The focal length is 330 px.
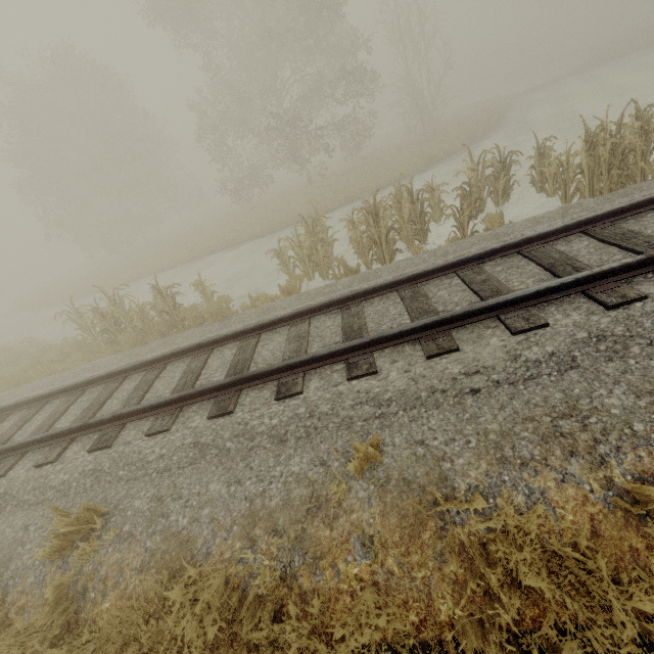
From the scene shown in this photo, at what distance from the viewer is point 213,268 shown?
16516mm

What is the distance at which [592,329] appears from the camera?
3445 mm

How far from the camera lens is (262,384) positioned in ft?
15.4

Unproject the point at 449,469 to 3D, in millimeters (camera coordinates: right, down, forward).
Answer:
(1079, 1259, 2889)

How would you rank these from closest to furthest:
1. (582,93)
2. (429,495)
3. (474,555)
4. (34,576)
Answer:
(474,555), (429,495), (34,576), (582,93)

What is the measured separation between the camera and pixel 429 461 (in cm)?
299

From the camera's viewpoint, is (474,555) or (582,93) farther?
(582,93)

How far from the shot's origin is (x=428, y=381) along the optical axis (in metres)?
3.67

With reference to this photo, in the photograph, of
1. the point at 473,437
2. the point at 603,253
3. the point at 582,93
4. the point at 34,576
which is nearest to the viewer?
the point at 473,437

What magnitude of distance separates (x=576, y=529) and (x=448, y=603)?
3.65 feet

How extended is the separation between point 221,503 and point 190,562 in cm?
54

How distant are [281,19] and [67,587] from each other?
2571cm

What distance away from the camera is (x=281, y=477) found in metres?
3.41

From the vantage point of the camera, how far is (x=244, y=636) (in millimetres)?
2553

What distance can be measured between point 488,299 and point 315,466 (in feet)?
10.2

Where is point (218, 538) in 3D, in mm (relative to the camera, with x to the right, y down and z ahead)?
(-1052, 2041, 3162)

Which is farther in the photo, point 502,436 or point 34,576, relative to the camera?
point 34,576

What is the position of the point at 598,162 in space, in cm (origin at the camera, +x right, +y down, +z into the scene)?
(586, -354, 706)

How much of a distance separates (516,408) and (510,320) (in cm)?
121

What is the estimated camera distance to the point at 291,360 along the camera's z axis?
452 centimetres

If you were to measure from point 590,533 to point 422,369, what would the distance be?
6.31ft

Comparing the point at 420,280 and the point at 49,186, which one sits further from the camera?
the point at 49,186
